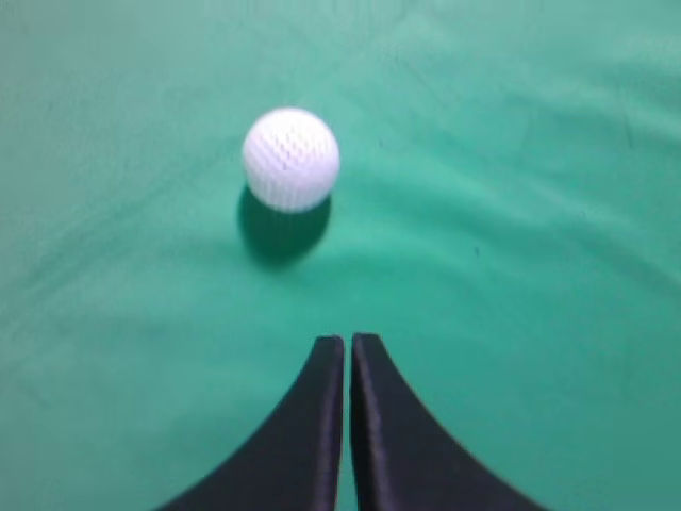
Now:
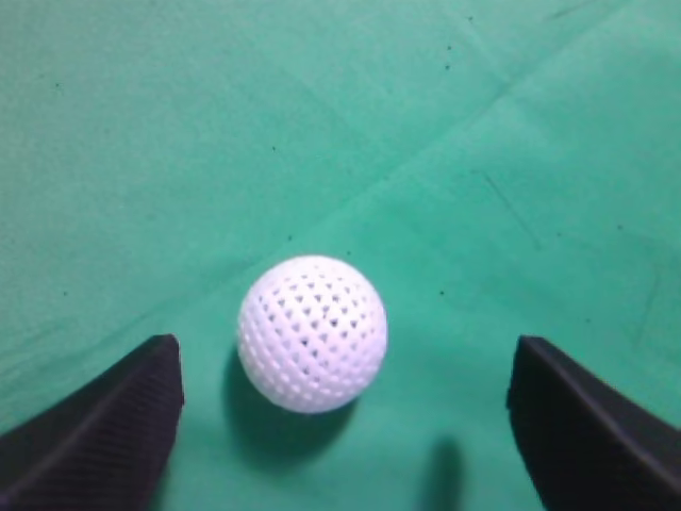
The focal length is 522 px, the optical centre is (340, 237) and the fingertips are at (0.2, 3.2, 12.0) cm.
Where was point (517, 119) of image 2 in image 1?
[423, 23]
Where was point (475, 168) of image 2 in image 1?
[397, 58]
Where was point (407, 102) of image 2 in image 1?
[347, 18]
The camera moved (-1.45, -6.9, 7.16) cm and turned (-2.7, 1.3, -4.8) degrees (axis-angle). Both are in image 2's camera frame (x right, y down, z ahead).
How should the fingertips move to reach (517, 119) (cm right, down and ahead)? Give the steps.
Match in image 1: (423, 23)
Lens distortion: small
Corrected for the turn = (423, 23) rotated by (2.7, -1.3, 4.8) degrees = (431, 2)
Shift in y = 2 - 119 = -117 px
Pixels from centre = 2 - 237 = -235 px
Depth = (focal length * move down - pixels from centre * move ahead) / shift = (522 * (-6.9) - (-235) * 7.16) / (-117) = (-3601.8 - (-1682.6)) / (-117) = -1919.2 / (-117) = 16.4 cm
Right of the camera = (x - centre x) * depth / focal length = (517 - 340) * 16.4 / 522 = 5.6 cm
Down from the camera = (y - centre y) * depth / focal length = (119 - 237) * 16.4 / 522 = -3.7 cm
From the fingertips = (right, down, depth) - fingertips = (5.6, -3.7, 16.4) - (0.2, 3.2, 12.0) = (5.4, -6.9, 4.4) cm
Between the fingers? no
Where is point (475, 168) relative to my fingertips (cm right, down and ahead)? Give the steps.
Match in image 1: (397, 58)
Lens distortion: small
Corrected for the turn = (397, 58) rotated by (2.7, -1.3, 4.8) degrees = (402, 36)
Shift in y = 36 - 168 = -132 px
Pixels from centre = 36 - 237 = -201 px
Depth = (focal length * move down - pixels from centre * move ahead) / shift = (522 * (-6.9) - (-201) * 7.16) / (-132) = (-3601.8 - (-1439.16)) / (-132) = -2162.64 / (-132) = 16.4 cm
Right of the camera = (x - centre x) * depth / focal length = (475 - 340) * 16.4 / 522 = 4.2 cm
Down from the camera = (y - centre y) * depth / focal length = (168 - 237) * 16.4 / 522 = -2.2 cm
From the fingertips = (right, down, depth) - fingertips = (4.2, -2.2, 16.4) - (0.2, 3.2, 12.0) = (4.0, -5.4, 4.4) cm
Between the fingers? no
